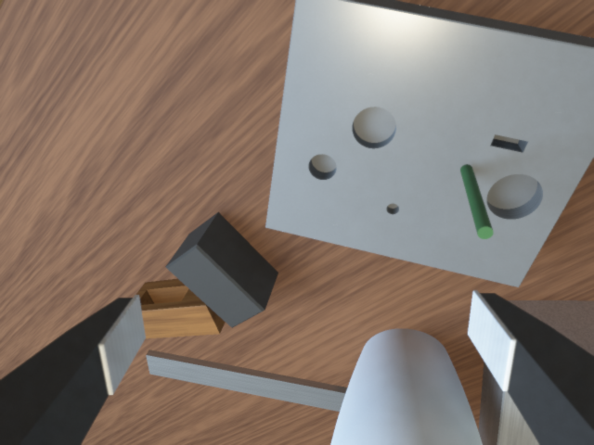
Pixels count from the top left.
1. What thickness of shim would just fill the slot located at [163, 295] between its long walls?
0.6 in
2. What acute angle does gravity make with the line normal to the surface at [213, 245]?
90°
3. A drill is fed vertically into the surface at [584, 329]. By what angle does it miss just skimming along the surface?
0°
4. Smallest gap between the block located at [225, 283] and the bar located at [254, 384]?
3.2 in
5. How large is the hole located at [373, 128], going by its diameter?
0.7 in
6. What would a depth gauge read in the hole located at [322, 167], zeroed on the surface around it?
0.3 in
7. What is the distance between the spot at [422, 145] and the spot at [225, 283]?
5.0 in
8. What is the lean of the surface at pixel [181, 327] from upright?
90°
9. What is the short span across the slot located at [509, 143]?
0.2 in
